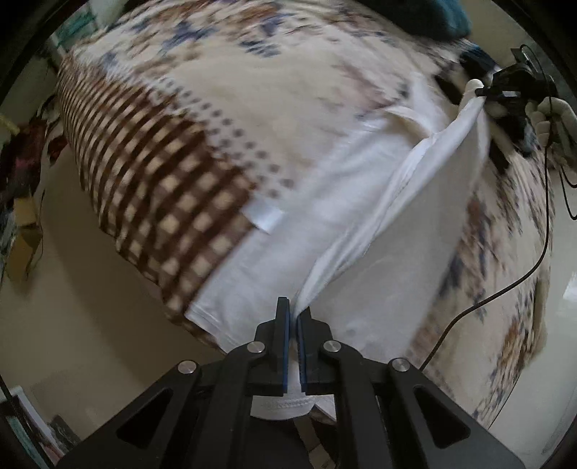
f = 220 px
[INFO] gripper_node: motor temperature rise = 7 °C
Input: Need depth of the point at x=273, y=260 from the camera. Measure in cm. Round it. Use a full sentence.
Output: The camera is separated from the point at x=273, y=260 by 22 centimeters.
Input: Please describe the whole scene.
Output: A white piece of fabric lies across a bedspread with floral and brown checked patterns, with part of it pulled up into a fold. Black gripper fingers are at the bottom of the view, and another black device with a cable is at the upper right, by the far end of the fabric. Bare floor and some clutter show on the left.
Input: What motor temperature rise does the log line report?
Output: The log line reports a motor temperature rise of 7 °C.
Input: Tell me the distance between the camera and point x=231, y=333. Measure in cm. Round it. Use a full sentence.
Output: In this image, the depth of point x=231, y=333 is roughly 21 centimeters.
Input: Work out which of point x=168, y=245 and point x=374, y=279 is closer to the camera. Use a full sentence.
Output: Between point x=168, y=245 and point x=374, y=279, the one that comes first in depth is point x=168, y=245.
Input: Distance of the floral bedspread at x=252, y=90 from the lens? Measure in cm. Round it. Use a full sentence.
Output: The distance from the camera to the floral bedspread at x=252, y=90 is 24 centimeters.
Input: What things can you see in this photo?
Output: I can see a white cloth, a patterned bedspread with flowers and brown checks, black gripper parts, a black cable, and some clutter on the floor at the left.
